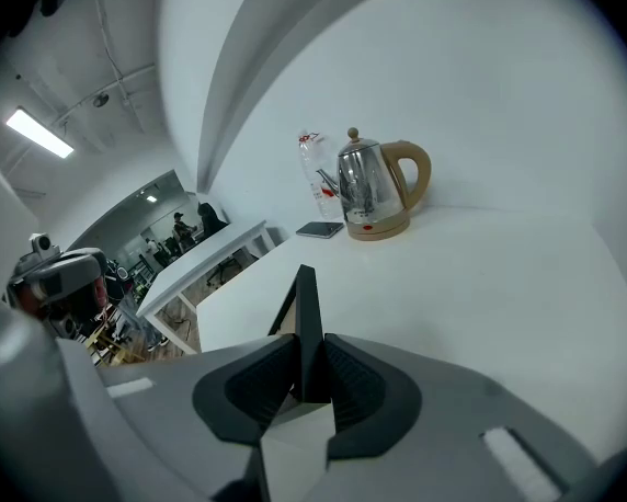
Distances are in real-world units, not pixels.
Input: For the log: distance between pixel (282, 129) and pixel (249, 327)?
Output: I'd say 74.2 cm.
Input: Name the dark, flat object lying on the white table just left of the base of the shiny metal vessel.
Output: A smartphone
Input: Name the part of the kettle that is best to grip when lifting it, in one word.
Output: Handle
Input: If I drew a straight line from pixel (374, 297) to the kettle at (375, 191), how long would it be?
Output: Best guess: 22.0 cm.
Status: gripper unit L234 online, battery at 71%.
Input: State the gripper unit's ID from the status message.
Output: L234
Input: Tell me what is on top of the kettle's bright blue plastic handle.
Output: The handle is tan, not blue.
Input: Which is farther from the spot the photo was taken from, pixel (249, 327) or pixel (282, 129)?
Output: Pixel (282, 129) is the more distant one.
